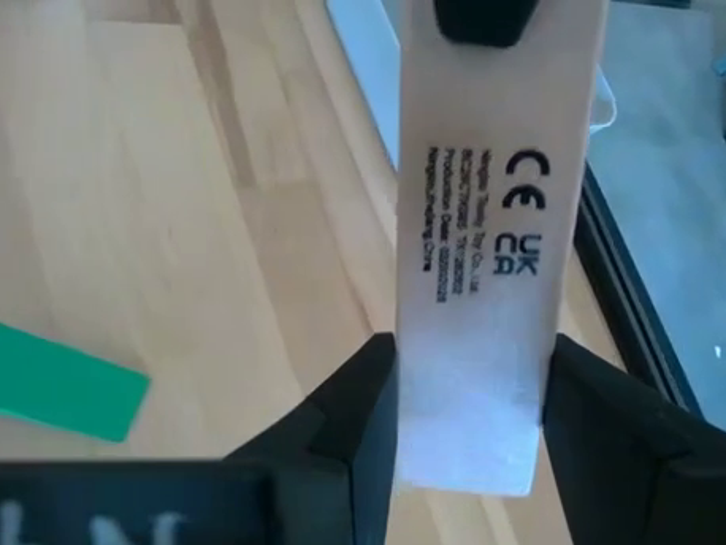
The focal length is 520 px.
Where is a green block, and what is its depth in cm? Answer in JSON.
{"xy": [29, 379], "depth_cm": 19.6}
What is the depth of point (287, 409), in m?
0.258
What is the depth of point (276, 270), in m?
0.278
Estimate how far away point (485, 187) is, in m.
0.083
